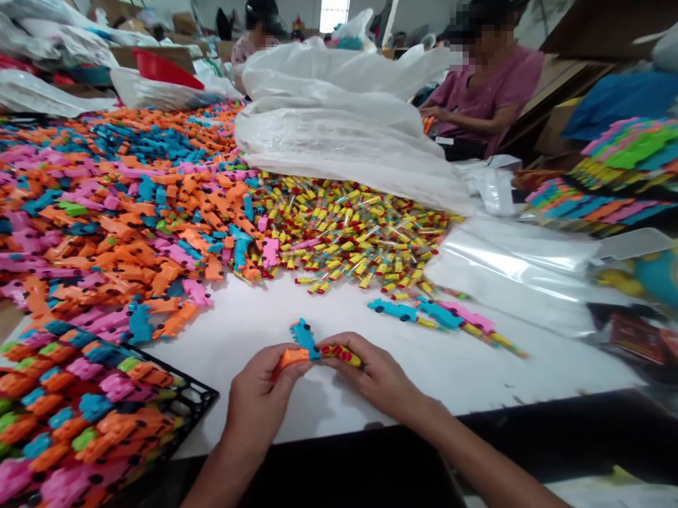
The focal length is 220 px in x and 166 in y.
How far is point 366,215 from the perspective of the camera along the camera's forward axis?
18.44 inches

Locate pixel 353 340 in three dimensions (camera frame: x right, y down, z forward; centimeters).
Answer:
(1.5, 13.3, 26.3)

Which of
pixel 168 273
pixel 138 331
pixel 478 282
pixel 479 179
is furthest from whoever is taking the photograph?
pixel 479 179

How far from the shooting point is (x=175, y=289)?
0.355 metres

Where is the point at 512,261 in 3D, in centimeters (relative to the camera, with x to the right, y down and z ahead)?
(33.1, 2.1, 50.8)

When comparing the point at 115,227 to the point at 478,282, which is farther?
the point at 478,282

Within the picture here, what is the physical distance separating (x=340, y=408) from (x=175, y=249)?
0.408m

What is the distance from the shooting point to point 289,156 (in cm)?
45.1

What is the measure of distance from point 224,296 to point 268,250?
0.140 meters

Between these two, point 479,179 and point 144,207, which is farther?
point 479,179

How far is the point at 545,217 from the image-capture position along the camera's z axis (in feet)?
2.011

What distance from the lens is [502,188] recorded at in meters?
0.758

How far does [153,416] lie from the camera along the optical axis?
0.567 feet

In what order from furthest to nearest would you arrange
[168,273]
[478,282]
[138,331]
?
[478,282] → [168,273] → [138,331]

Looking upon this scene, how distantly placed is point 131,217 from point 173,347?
324 mm

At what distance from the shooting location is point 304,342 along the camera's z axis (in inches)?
12.90

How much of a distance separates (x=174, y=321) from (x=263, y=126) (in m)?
0.583

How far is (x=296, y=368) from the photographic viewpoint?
0.786ft

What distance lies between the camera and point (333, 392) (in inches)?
11.53

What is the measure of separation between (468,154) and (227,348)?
1115 millimetres

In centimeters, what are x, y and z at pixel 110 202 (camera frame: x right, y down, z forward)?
(-41.9, -12.6, 34.5)

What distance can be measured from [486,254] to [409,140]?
0.435m

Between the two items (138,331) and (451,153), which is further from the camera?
(451,153)
